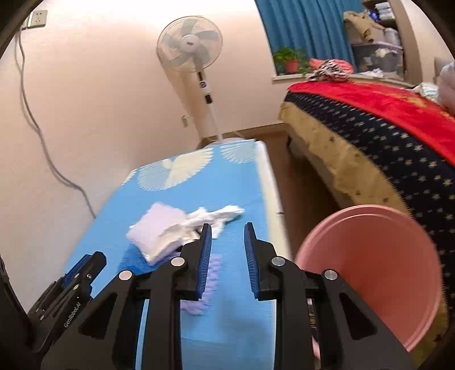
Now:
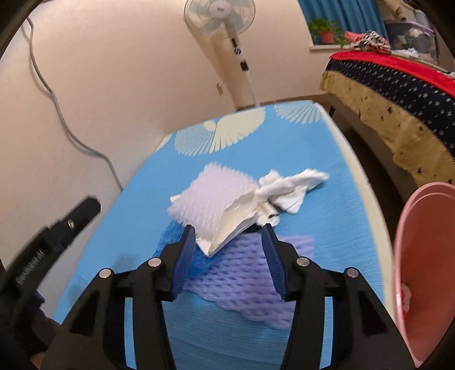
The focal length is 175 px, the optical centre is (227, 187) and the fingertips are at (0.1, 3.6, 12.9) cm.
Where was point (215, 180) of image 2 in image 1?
[155, 216]
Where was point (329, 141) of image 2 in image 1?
[254, 180]
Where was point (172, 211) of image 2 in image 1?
[129, 236]
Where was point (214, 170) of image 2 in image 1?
[158, 208]
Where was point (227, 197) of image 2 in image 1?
[161, 228]
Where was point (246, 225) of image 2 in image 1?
[175, 246]
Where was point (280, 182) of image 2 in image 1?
[202, 216]
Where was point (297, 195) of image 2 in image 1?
[218, 225]
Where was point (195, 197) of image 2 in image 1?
[143, 226]
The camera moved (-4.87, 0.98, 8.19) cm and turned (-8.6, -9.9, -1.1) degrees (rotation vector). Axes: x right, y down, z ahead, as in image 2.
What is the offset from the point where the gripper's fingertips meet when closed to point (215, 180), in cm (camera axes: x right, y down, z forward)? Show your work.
In image 1: (155, 216)
Lens distortion: too large to triangulate
Estimated depth ≈ 18.0 cm
Right of the camera = (x - centre x) × depth / focal length = (215 - 227) × 18.0 / 175 = -1.2 cm
Down from the camera = (y - centre y) × depth / focal length = (180 - 187) × 18.0 / 175 = -0.7 cm
Offset = (right, down, depth) - fingertips = (-1.2, -0.7, 18.0) - (0.1, 3.6, 12.9) = (-1.3, -4.3, 5.1) cm
Between the fingers? no
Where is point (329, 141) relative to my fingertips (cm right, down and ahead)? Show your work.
In image 1: (254, 180)
Lens distortion: too large to triangulate
Estimated depth ≈ 23.5 cm
Right of the camera ≈ 16.0 cm
Down from the camera ≈ -7.1 cm
Offset = (right, down, depth) - fingertips = (16.0, -7.1, 23.5) - (0.1, 3.6, 12.9) = (15.9, -10.7, 10.6) cm
Between the fingers? no
